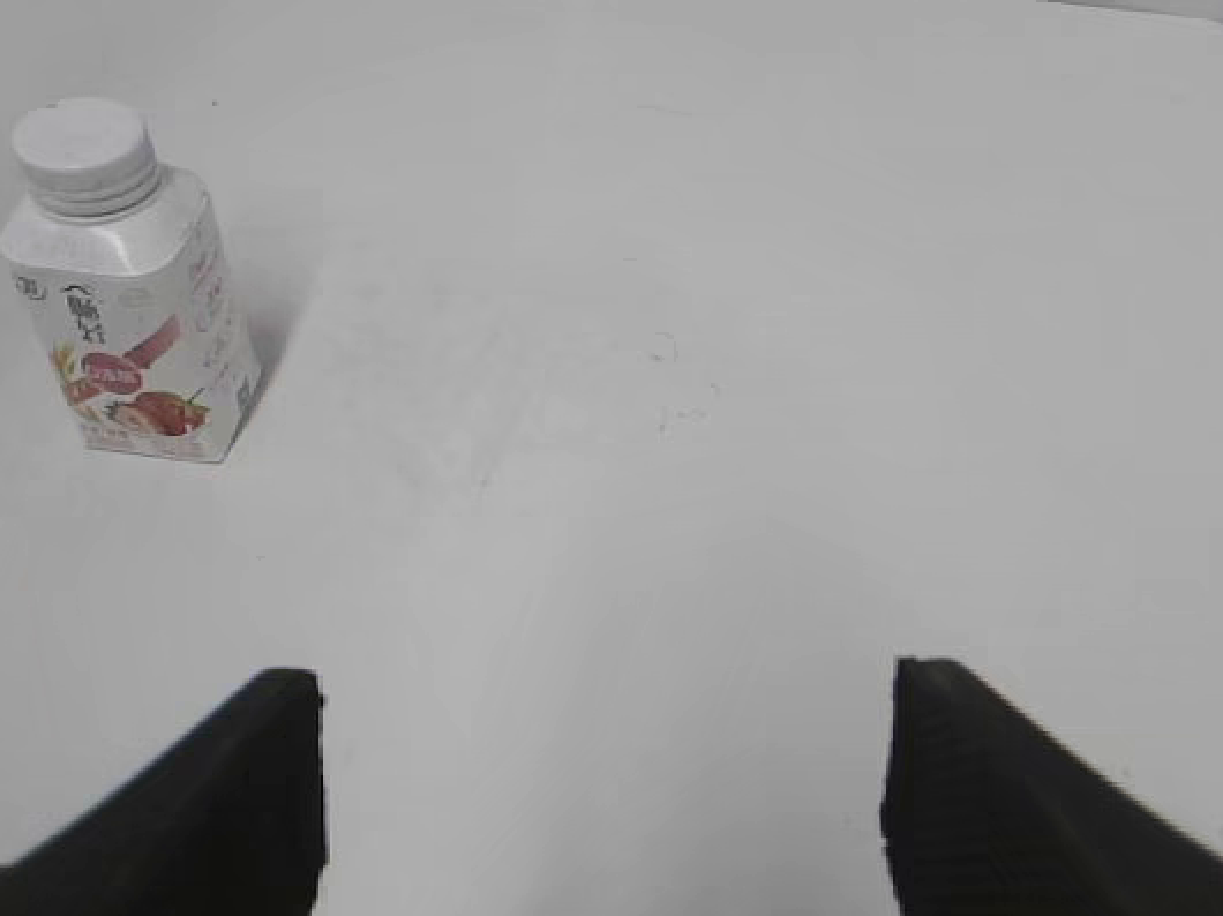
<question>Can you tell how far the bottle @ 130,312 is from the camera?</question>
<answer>It's about 37.4 cm away.</answer>
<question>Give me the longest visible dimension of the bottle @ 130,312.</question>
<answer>Best guess, 12.9 cm.</answer>
